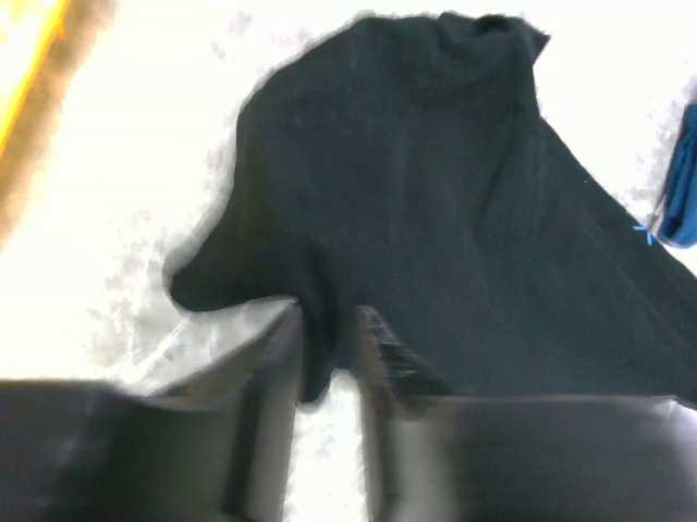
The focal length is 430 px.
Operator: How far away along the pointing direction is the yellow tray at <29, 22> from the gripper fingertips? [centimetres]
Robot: 16.3
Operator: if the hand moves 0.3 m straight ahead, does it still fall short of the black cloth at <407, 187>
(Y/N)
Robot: N.
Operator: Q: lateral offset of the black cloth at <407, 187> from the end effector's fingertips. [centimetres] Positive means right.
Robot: +4.7
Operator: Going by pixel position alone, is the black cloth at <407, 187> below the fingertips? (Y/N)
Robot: N.
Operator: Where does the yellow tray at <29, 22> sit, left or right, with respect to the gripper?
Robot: left
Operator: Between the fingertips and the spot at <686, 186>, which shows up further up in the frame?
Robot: The spot at <686, 186>.
